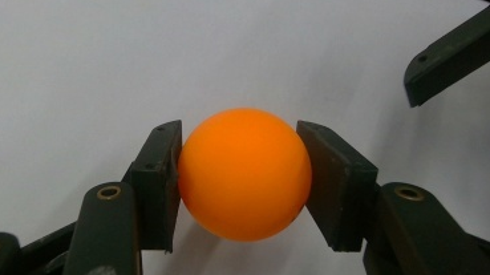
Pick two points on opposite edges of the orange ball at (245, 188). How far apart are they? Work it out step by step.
True size ~ 3.8 cm
Edge pixels: (245, 109), (245, 241)
Apparent size = 241 - 109 = 132 px
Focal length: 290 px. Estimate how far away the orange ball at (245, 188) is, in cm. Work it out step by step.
Distance from the camera = focal length * true size / apparent size = 290 * 3.8 / 132 = 8.3 cm
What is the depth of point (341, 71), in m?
0.183
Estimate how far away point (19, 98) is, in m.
0.150
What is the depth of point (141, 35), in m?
0.183
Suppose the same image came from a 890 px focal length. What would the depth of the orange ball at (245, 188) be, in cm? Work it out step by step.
Distance from the camera = focal length * true size / apparent size = 890 * 3.8 / 132 = 25.6 cm
